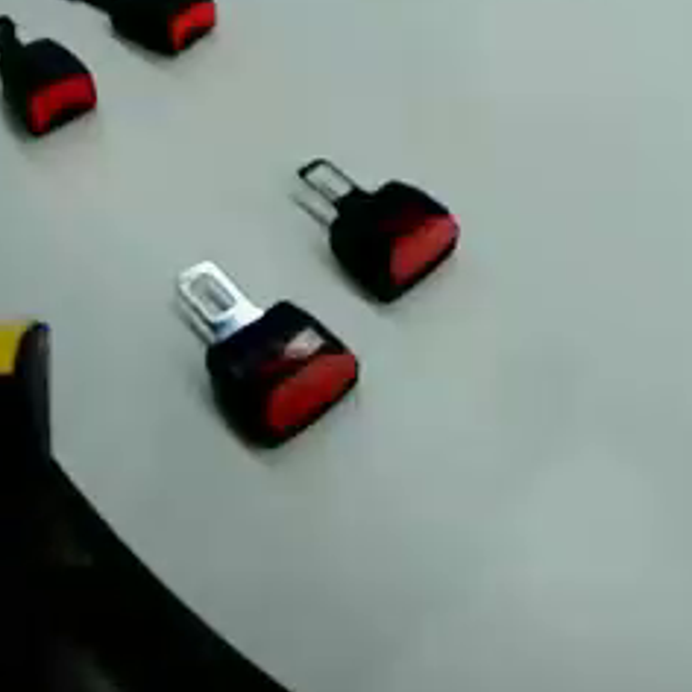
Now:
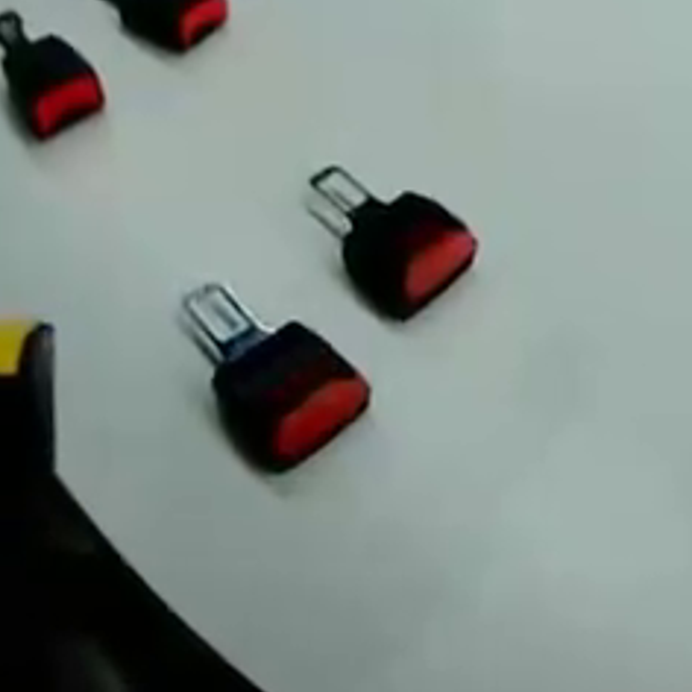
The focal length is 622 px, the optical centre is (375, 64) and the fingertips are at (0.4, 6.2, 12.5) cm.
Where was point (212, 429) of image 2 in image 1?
[206, 407]
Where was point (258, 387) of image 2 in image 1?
[250, 365]
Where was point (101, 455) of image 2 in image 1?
[95, 438]
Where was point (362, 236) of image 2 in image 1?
[347, 223]
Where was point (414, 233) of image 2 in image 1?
[398, 219]
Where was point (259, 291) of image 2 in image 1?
[249, 274]
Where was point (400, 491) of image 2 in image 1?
[392, 476]
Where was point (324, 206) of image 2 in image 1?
[310, 197]
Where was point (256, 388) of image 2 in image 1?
[248, 365]
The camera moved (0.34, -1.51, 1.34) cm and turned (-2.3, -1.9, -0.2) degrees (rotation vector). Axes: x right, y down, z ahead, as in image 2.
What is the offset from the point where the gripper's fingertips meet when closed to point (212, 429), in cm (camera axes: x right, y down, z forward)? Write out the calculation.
Same point in image 1: (206, 407)
Lens distortion: too large to triangulate
Depth ≈ 21.4 cm
Right of the camera ≈ -6.6 cm
Down from the camera ≈ 14.7 cm
Offset = (right, down, depth) - fingertips = (-6.6, 14.7, 21.4) - (0.4, 6.2, 12.5) = (-7.0, 8.5, 8.9) cm
Between the fingers? no
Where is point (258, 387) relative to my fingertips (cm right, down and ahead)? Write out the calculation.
Same point in image 1: (250, 365)
Lens distortion: too large to triangulate
Depth ≈ 20.7 cm
Right of the camera ≈ -4.4 cm
Down from the camera ≈ 12.1 cm
Offset = (right, down, depth) - fingertips = (-4.4, 12.1, 20.7) - (0.4, 6.2, 12.5) = (-4.8, 5.9, 8.2) cm
Between the fingers? no
